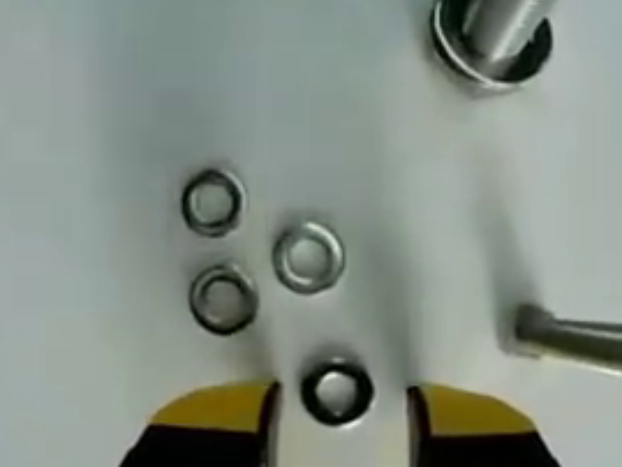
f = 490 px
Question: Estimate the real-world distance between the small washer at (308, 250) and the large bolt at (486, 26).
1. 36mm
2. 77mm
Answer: 2

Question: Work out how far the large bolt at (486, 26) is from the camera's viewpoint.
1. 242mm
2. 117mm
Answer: 2

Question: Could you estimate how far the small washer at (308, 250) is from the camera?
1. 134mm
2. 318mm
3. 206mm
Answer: 1

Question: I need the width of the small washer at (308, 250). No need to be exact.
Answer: 19mm

